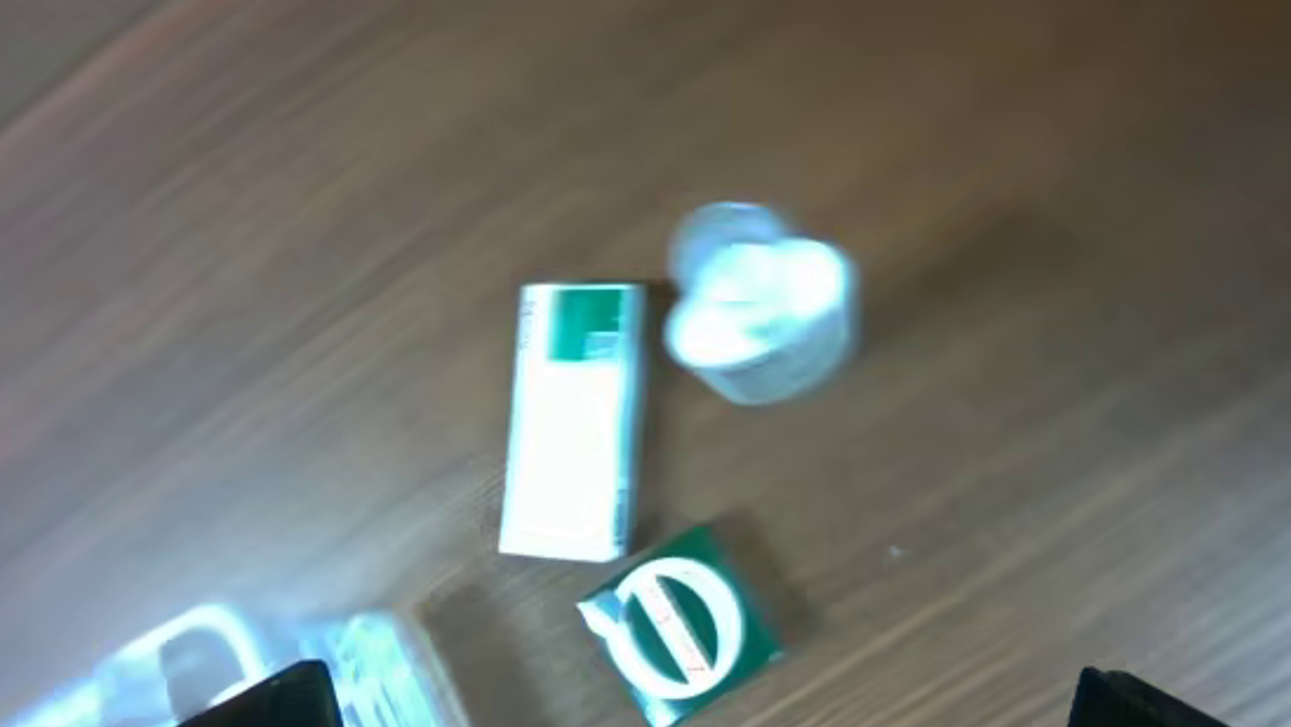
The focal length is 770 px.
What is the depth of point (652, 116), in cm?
36.9
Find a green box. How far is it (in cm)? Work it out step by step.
Position in the image: (680, 631)
Endpoints: (638, 561), (721, 692)
Size in the image = √((721 - 638)² + (692 - 561)²) = 155 px
Actual size ≈ 6.2 cm
Distance from the camera = focal length × actual size / size in the image = 770 × 6.2 / 155 = 30.8 cm
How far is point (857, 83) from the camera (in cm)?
35.2
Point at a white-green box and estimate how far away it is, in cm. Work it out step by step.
Position in the image: (577, 384)
Endpoints: (563, 559), (587, 285)
Size in the image = √((587 - 563)² + (559 - 285)²) = 275 px
Actual size ≈ 11.9 cm
Distance from the camera = focal length × actual size / size in the image = 770 × 11.9 / 275 = 33.3 cm
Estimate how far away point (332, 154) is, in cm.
40.1
